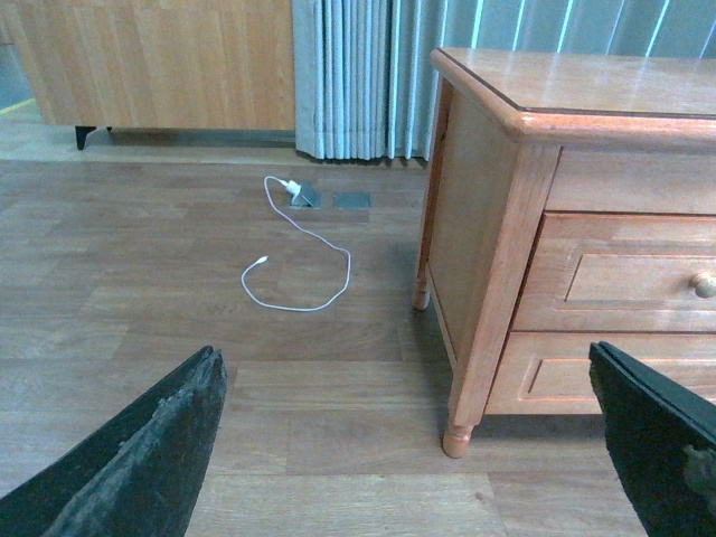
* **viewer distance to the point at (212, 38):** 59 in.
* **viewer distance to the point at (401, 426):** 28 in.
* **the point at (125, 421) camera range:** 3 in.
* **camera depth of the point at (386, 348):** 34 in.
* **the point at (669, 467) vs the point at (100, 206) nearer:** The point at (669, 467).
